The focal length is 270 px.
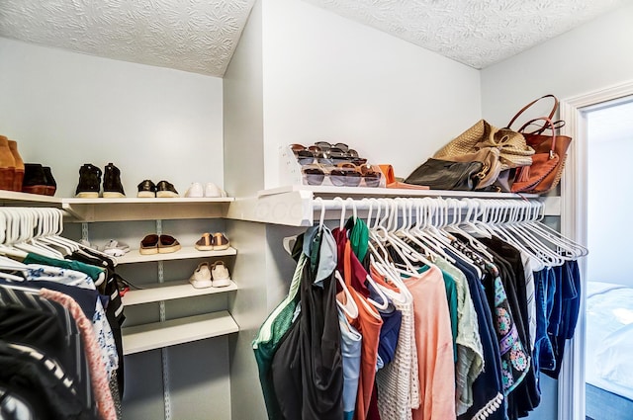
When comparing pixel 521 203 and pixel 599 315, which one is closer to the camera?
pixel 521 203

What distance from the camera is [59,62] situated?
1.31 meters

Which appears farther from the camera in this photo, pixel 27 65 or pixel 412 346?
pixel 27 65

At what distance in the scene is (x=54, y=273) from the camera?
2.04ft

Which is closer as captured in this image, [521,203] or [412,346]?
[412,346]

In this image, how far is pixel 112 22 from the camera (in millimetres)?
1125

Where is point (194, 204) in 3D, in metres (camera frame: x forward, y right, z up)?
(1.52, -0.69, 0.03)

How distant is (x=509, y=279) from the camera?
0.87 m

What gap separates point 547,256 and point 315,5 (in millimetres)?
1386

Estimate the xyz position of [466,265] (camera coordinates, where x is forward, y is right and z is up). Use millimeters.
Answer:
(802, 448, -166)

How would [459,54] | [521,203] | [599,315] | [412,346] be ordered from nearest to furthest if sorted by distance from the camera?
1. [412,346]
2. [521,203]
3. [459,54]
4. [599,315]

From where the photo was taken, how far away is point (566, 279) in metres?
1.15

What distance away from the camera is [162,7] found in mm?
1053

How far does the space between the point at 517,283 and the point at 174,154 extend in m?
1.70

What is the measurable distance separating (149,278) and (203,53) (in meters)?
1.22

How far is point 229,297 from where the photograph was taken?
61.1 inches

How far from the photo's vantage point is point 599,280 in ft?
10.3

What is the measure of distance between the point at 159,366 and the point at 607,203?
183 inches

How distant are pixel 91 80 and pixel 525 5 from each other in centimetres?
202

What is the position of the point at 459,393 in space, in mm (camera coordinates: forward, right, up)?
(742, 396, -509)

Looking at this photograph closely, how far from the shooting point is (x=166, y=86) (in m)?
1.51

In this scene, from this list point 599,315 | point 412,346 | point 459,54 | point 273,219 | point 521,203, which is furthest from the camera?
point 599,315

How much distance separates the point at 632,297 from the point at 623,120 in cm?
144
